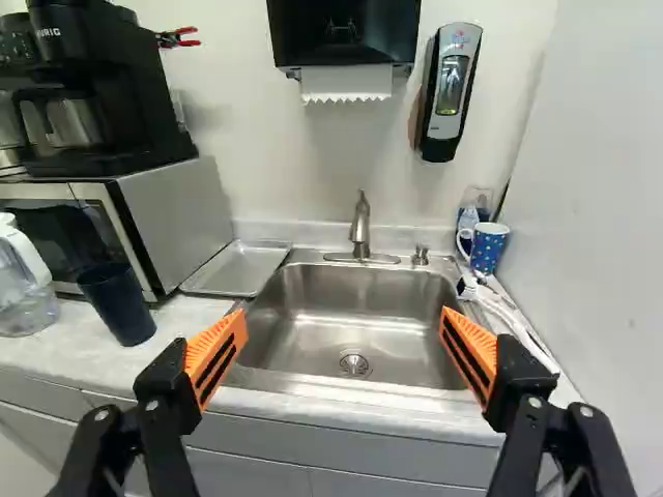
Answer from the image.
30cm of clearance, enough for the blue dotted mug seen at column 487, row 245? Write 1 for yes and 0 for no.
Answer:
1
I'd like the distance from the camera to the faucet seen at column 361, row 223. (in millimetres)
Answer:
761mm
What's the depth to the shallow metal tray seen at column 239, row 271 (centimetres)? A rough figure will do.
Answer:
77cm
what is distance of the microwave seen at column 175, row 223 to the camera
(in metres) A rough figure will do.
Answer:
0.64m
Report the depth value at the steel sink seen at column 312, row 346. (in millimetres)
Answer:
775mm
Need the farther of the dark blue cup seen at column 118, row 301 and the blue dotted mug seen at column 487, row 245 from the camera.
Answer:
the blue dotted mug
